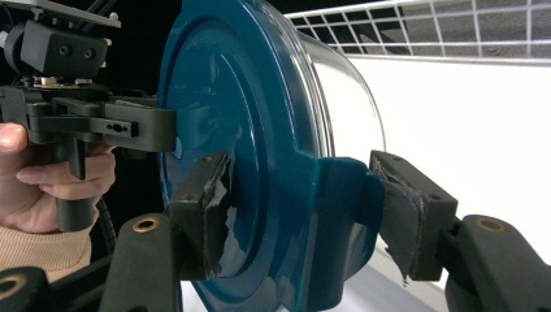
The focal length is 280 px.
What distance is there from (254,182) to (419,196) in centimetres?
4.6

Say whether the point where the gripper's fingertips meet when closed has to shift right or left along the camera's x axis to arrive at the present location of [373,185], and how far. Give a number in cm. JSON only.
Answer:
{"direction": "right", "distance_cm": 1.9}

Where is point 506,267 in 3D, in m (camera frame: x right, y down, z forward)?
(0.042, 0.020, 0.051)

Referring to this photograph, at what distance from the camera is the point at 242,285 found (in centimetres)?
11.1

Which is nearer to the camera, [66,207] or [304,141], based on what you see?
[304,141]

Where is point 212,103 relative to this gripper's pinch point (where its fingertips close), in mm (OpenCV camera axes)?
(-35, -29, 7)

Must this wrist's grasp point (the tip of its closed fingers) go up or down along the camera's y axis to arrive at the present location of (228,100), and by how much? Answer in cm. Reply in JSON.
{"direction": "up", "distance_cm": 2.6}

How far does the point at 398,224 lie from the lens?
0.07 metres

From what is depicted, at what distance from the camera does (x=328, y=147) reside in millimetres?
78

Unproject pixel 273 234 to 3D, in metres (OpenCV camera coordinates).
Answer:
(0.000, 0.024, 0.086)

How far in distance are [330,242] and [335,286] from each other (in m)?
0.01

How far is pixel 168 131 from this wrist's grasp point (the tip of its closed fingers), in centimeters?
9.3

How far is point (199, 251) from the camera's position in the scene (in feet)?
0.22

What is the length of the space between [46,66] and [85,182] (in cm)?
8.8

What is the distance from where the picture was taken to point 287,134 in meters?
0.07

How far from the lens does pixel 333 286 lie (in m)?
0.08

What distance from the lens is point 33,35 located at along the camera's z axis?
0.606 feet

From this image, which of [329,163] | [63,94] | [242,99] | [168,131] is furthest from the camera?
[63,94]

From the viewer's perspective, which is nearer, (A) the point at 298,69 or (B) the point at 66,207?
(A) the point at 298,69

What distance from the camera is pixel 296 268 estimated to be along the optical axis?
2.99 inches

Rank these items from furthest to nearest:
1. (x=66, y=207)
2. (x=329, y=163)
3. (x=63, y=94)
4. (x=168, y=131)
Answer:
(x=66, y=207) → (x=63, y=94) → (x=168, y=131) → (x=329, y=163)

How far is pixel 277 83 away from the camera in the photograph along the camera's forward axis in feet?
0.25

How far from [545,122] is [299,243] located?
1.213ft

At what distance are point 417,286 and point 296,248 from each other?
0.970ft

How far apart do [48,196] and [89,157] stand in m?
0.06

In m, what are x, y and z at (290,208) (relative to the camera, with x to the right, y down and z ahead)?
(0.004, 0.014, 0.077)

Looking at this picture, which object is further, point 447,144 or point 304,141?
point 447,144
